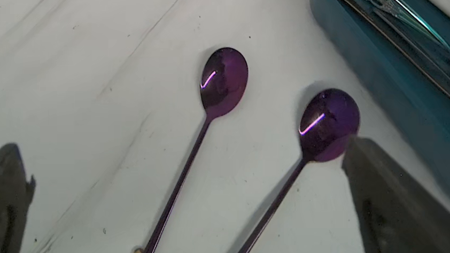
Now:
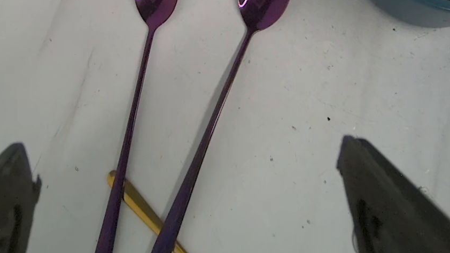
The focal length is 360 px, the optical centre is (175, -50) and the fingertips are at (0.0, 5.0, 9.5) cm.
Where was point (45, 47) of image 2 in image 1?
[103, 95]
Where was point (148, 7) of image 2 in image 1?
[214, 96]
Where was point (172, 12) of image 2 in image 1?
[232, 109]
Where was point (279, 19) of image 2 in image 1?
[337, 158]
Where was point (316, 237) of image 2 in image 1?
out of view
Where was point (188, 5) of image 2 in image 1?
[249, 107]
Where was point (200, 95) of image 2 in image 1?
[242, 206]
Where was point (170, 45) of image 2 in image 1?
[223, 140]
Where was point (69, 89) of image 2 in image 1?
[117, 145]
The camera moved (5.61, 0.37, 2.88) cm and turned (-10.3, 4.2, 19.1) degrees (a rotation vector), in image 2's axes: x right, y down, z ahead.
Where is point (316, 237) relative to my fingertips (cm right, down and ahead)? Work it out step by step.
Same point in image 1: out of view, so can't triangulate
Depth: about 21.0 cm
Right of the camera: about 8.2 cm
Down from the camera: about 15.7 cm
From the fingertips = (right, down, depth) - fingertips = (8.2, 15.7, 21.0) - (0.0, 5.0, 9.5) = (8.2, 10.7, 11.5) cm
Between the fingers? no
